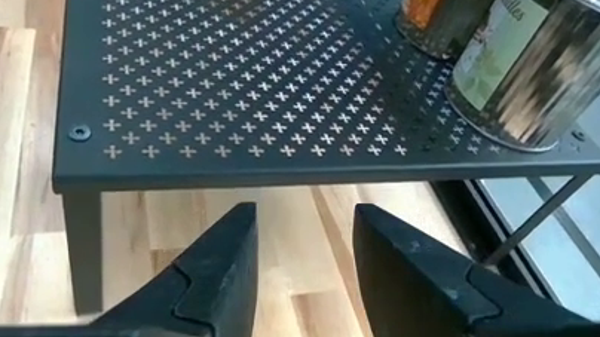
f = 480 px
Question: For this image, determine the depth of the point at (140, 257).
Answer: 32.2cm.

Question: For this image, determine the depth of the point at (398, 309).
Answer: 8.2cm.

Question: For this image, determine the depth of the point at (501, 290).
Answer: 6.9cm.

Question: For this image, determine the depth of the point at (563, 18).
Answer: 23.8cm.

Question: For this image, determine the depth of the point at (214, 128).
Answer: 22.8cm.

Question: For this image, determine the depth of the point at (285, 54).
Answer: 28.7cm.

